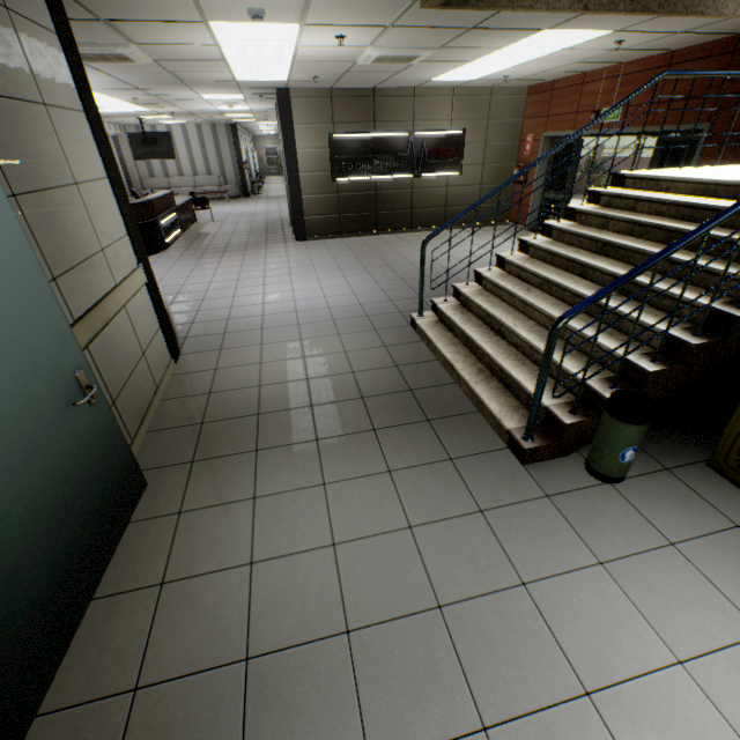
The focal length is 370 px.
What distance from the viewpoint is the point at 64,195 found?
8.55 ft

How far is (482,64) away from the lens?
21.2ft

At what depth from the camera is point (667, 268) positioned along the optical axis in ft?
10.8

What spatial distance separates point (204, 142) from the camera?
18.0 meters

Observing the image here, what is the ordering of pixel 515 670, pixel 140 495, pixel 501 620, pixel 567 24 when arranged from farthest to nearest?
pixel 567 24, pixel 140 495, pixel 501 620, pixel 515 670

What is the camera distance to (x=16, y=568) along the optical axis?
1.60 metres

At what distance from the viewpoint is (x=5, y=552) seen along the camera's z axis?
61.3 inches

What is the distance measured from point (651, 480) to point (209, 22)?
5946mm

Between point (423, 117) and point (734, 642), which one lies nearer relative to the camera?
point (734, 642)

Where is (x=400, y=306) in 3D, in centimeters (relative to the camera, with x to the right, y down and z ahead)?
(47, -97, 569)

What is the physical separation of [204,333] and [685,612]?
17.5 feet

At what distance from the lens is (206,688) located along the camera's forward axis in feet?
5.63

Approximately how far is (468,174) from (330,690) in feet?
36.5

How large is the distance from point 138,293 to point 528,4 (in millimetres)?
4673

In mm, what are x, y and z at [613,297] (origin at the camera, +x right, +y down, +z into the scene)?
(2218, -658, 3371)

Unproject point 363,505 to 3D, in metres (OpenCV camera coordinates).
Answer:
(-0.04, 0.94, 2.56)

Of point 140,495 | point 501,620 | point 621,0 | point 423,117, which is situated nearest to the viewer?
point 501,620

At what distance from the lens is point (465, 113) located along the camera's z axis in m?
9.30

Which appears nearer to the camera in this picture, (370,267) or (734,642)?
(734,642)

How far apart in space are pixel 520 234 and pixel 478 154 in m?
2.40

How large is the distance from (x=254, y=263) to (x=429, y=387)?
5.98m

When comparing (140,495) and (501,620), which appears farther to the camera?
(140,495)

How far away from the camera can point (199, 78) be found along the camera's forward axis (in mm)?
6754
